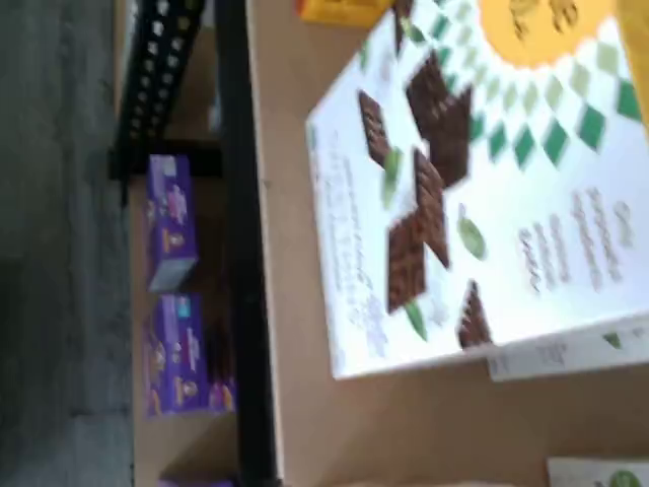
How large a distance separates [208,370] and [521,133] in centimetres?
78.3

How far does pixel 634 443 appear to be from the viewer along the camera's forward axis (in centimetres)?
36.5

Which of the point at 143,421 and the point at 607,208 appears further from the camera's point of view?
the point at 143,421

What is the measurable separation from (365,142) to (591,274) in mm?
136

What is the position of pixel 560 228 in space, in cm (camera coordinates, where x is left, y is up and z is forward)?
(-6.0, 0.7, 16.3)

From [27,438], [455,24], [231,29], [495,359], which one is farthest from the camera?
[27,438]

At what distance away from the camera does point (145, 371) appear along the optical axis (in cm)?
87.0

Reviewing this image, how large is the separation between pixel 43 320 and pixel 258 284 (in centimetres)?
72.3

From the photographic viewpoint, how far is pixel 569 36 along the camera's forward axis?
0.159 meters

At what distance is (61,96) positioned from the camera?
1038 mm

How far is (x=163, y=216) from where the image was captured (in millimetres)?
756

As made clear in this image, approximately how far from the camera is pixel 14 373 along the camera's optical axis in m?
0.893

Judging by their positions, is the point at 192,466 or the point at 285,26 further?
the point at 192,466

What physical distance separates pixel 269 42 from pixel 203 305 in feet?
2.147

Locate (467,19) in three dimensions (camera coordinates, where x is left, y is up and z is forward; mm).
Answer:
(-44, 76, 200)

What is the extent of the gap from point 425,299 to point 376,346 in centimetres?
4.6

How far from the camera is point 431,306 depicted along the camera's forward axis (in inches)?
8.66

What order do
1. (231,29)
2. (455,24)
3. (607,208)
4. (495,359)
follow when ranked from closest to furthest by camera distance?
1. (607,208)
2. (455,24)
3. (495,359)
4. (231,29)

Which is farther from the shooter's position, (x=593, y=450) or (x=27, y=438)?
(x=27, y=438)

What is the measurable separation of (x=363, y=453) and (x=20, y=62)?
3.269ft

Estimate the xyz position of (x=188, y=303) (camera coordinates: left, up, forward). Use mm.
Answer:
(175, -59, 737)

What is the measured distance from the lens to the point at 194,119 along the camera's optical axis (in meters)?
1.023

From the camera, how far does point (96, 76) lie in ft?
3.516
